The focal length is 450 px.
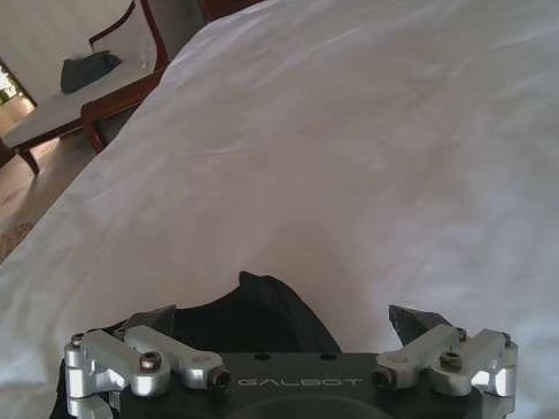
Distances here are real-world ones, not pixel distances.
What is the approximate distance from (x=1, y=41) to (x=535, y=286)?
4463 mm

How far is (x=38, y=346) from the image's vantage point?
0.422 metres

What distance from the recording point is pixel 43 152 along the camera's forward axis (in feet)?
13.410

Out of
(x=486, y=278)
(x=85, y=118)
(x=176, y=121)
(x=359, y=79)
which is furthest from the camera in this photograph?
(x=85, y=118)

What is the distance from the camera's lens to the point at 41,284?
52.4 cm

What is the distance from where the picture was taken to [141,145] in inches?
30.49

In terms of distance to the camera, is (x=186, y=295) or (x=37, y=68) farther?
(x=37, y=68)

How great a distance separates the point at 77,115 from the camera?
305.5 cm

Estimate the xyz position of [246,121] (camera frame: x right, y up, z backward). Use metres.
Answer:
(-0.047, 0.125, -0.635)

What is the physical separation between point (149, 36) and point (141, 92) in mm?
1402

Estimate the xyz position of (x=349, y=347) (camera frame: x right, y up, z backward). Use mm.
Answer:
(44, -88, -287)

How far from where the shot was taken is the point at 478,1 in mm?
593

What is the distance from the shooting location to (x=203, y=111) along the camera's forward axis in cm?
72.9

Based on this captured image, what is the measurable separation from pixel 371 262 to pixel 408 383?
206 mm

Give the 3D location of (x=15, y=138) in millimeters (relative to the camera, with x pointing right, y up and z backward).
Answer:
(-2028, 547, -3363)

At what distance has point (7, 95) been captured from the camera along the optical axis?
502.7 centimetres

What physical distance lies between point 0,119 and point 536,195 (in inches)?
214.97

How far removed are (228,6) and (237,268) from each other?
264.4 cm

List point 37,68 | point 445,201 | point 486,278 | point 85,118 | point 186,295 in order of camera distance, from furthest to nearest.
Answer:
1. point 37,68
2. point 85,118
3. point 186,295
4. point 445,201
5. point 486,278

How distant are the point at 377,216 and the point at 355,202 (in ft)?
0.099

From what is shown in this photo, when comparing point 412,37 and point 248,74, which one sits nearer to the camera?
point 412,37

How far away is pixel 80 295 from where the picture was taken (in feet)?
1.504

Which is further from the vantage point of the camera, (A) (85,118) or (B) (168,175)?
(A) (85,118)
